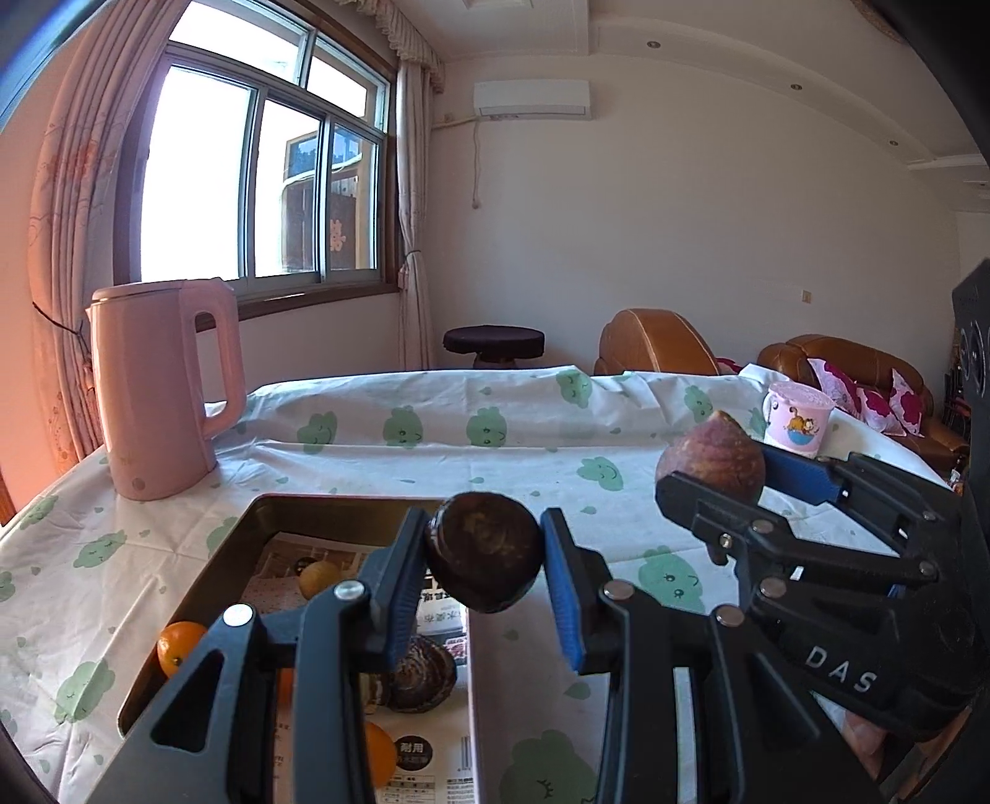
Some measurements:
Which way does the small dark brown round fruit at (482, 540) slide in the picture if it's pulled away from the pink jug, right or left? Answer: right
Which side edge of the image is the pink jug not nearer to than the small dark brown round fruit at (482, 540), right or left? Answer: right
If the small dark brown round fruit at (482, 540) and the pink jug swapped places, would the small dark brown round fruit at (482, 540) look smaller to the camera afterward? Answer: yes
